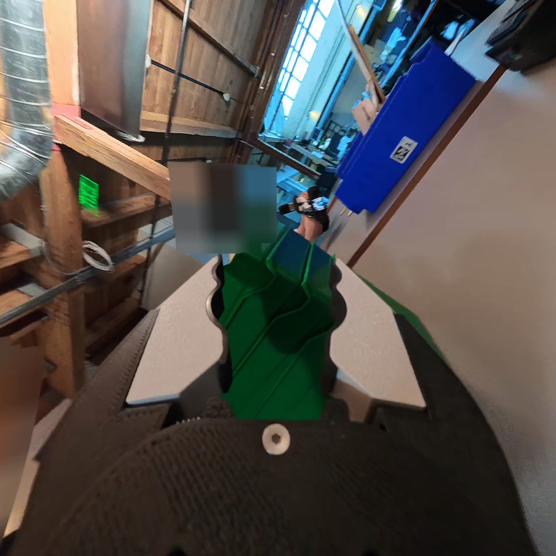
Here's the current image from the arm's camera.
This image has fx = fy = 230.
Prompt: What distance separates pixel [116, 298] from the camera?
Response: Approximately 4766 mm

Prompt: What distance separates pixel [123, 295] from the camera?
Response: Approximately 4944 mm

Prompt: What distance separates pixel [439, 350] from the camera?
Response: Approximately 188 mm

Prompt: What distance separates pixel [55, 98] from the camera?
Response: Approximately 1736 mm

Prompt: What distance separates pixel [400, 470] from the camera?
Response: Approximately 45 mm

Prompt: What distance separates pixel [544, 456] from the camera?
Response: Approximately 105 mm

